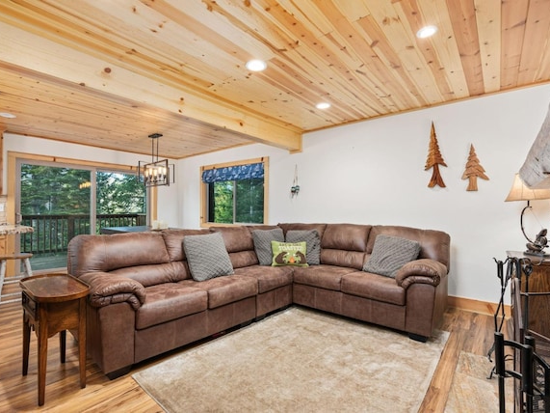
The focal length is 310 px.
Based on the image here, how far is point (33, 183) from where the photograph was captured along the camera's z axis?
503 centimetres

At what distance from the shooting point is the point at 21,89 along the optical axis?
10.1ft

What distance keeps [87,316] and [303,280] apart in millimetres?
2188

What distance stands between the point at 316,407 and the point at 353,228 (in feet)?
7.99

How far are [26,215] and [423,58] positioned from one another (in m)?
6.09

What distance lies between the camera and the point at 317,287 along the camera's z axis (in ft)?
11.3

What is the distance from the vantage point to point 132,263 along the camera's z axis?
2812mm

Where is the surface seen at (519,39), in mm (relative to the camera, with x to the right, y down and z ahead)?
(1837, -1258, 2385)

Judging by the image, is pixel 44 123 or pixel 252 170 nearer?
pixel 44 123

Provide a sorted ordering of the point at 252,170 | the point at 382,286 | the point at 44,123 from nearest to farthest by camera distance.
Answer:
the point at 382,286 → the point at 44,123 → the point at 252,170

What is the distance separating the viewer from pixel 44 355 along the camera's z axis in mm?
1825

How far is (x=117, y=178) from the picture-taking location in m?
6.19

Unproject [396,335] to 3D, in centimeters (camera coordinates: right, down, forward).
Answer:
(115, 122, 296)

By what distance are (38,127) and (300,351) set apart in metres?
4.87

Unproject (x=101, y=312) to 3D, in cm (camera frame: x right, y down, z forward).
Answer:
(-119, 72, 206)

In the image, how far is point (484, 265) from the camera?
3525 millimetres

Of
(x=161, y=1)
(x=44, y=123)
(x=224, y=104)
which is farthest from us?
(x=44, y=123)

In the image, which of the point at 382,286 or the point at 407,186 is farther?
the point at 407,186

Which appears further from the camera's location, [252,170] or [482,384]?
[252,170]

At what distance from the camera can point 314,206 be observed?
192 inches

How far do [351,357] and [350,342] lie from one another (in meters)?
0.29

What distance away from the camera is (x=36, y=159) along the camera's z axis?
4.97 m

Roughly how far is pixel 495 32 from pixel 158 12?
237 centimetres
